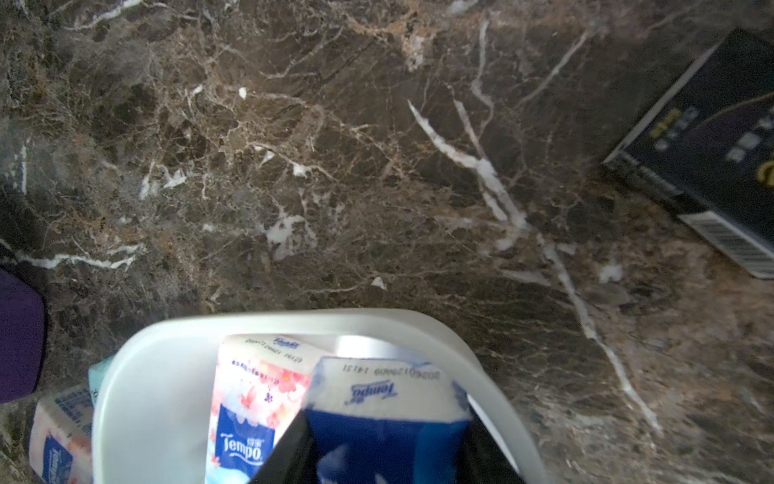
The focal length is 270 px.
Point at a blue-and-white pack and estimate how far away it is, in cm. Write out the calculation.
Location: (388, 410)
Edges: (307, 420), (469, 420)
Span in the image = 469 − 307 = 162 px
Physical span ≈ 3.9 cm
Depth = focal length × physical span / span in the image = 270 × 3.9 / 162 = 6.5 cm
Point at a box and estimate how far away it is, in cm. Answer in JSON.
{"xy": [694, 155], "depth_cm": 8.9}
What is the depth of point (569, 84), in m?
0.116
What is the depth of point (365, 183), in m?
0.143
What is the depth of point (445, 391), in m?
0.068
